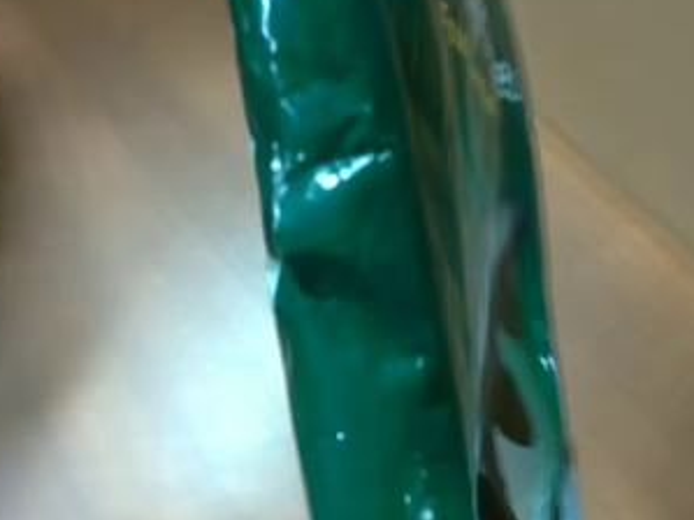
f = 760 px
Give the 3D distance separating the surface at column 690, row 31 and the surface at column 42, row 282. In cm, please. ~44 centimetres.
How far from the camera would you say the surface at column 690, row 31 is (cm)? ~39 centimetres.
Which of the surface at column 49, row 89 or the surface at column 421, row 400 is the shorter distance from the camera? The surface at column 421, row 400.
